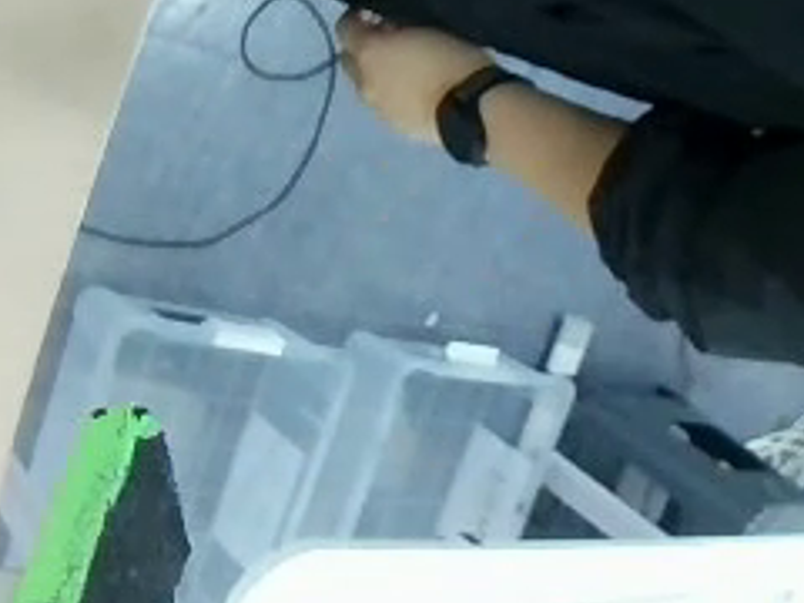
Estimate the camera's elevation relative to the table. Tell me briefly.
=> The lens's height over the table is 20.9in.
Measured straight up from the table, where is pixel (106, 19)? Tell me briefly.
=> Relative to the table, the height of pixel (106, 19) is 0.0in.
